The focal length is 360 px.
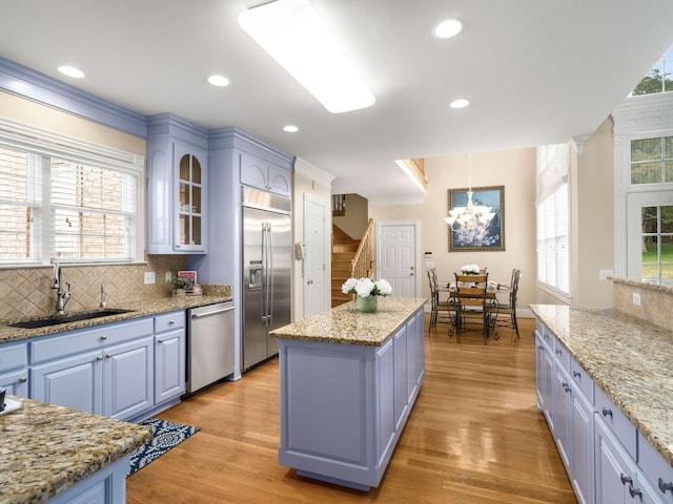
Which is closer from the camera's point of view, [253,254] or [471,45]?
[471,45]

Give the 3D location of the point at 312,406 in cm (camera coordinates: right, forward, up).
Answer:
(-14, 214, -91)

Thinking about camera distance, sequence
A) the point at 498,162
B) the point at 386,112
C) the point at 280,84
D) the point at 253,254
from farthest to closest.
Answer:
1. the point at 498,162
2. the point at 253,254
3. the point at 386,112
4. the point at 280,84

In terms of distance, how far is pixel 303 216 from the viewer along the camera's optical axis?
525cm

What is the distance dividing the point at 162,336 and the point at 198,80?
2093mm

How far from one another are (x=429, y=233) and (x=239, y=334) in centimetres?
551

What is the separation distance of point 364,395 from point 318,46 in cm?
199

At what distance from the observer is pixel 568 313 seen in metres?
2.80

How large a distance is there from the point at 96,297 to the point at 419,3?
3271 mm

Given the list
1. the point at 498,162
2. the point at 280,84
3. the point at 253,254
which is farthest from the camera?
the point at 498,162

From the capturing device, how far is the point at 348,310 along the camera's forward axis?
3051mm

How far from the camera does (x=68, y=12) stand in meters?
2.01

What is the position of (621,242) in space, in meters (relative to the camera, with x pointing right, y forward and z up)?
(3.14, 4.01, 0.11)

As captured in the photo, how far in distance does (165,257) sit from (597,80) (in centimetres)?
418

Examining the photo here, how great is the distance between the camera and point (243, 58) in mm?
2496

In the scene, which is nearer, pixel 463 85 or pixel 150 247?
pixel 463 85

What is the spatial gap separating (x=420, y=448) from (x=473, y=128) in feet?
10.3

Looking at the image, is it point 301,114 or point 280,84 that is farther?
point 301,114

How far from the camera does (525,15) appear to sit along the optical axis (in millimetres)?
2041

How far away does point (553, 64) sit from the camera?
257 centimetres

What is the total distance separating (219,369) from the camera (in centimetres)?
366

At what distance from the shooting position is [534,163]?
24.6 ft

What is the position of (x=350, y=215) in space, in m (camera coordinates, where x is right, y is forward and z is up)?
(0.39, 10.13, 1.01)
